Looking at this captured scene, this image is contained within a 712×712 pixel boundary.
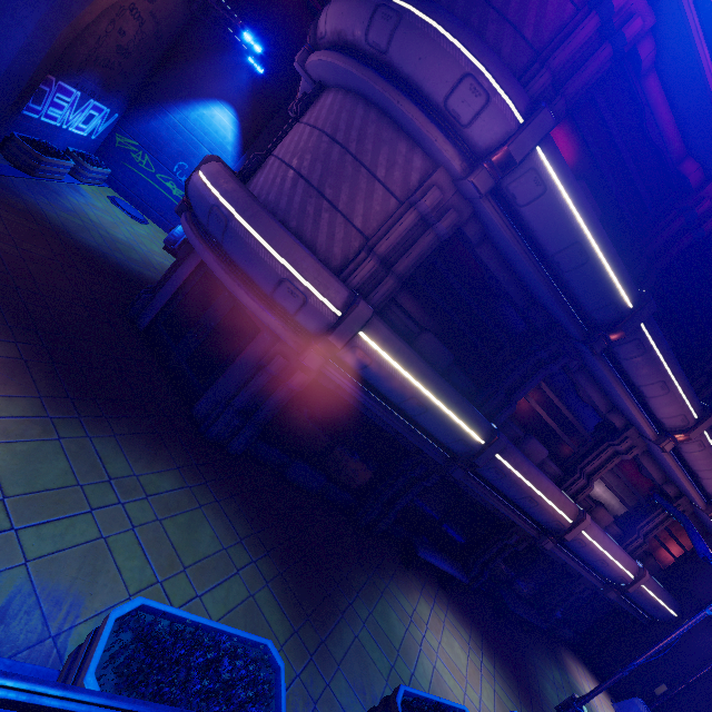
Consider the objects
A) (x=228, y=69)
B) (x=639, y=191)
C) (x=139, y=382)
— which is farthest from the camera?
(x=228, y=69)

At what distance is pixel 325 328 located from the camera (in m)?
7.03

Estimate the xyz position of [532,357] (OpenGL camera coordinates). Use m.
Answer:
(4.62, -0.04, -9.34)

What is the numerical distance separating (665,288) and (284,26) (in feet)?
61.4

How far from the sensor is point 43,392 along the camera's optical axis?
19.5 feet

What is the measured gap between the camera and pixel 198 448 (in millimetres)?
7684

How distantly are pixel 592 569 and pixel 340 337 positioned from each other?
44.7 feet

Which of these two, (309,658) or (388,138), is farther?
(388,138)

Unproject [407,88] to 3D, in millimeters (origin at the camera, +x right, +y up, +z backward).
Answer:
(955, 4941, -6574)

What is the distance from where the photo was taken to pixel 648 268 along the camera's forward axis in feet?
29.7

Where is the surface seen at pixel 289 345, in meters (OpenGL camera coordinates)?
(-1.37, 0.22, -7.38)

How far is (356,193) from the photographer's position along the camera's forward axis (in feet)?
24.2

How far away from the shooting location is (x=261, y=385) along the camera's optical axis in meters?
8.08

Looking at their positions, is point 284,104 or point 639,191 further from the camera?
point 284,104

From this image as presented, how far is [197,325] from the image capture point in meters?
8.93

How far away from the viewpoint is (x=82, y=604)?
13.7ft

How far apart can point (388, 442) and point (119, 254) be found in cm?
1103

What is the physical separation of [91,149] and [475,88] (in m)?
17.8

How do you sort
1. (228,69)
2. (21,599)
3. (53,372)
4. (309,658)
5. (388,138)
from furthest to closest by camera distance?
1. (228,69)
2. (388,138)
3. (53,372)
4. (309,658)
5. (21,599)

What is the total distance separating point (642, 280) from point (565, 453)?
5.76 meters

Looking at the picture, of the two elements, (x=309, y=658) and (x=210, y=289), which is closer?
(x=309, y=658)

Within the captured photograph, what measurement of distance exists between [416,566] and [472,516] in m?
2.51

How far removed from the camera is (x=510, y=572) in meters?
13.6
